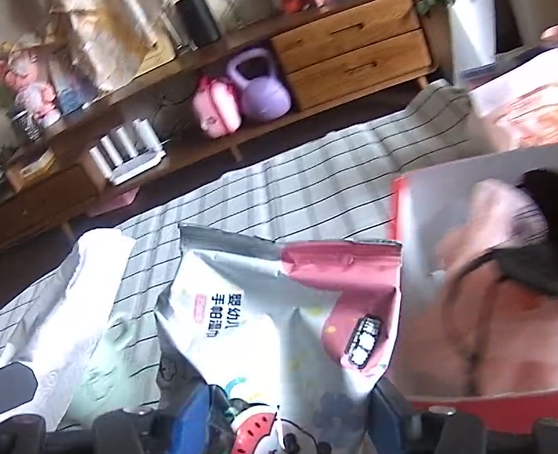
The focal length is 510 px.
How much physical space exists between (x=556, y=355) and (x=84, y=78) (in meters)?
2.083

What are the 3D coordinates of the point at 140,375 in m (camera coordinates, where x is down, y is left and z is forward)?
(0.144, 0.137, 0.476)

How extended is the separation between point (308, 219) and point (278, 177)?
0.130m

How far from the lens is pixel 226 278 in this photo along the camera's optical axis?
0.147 meters

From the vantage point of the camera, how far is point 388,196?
55.6 centimetres

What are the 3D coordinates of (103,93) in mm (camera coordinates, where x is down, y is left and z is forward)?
(-542, 700, 1922)

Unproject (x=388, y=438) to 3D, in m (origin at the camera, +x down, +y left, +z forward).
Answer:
(0.046, -0.024, 0.104)

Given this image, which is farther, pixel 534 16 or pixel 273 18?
pixel 273 18

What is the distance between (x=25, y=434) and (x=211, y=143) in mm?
1842

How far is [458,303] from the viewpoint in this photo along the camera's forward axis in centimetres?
24.0

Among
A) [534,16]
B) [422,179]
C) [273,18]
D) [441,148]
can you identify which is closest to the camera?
[422,179]

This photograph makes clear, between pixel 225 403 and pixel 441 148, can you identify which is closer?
pixel 225 403

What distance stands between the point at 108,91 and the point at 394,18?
3.646ft

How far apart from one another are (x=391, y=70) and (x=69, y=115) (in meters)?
1.273

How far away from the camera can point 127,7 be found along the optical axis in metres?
1.718

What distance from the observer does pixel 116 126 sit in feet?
6.364

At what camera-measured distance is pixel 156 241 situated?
695 millimetres

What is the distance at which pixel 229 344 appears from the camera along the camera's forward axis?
137 mm

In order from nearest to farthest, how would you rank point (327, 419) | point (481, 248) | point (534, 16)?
point (327, 419)
point (481, 248)
point (534, 16)

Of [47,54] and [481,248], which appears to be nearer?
[481,248]

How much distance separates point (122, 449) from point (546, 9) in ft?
6.239

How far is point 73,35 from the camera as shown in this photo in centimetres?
174.3

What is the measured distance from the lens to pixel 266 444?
0.413ft
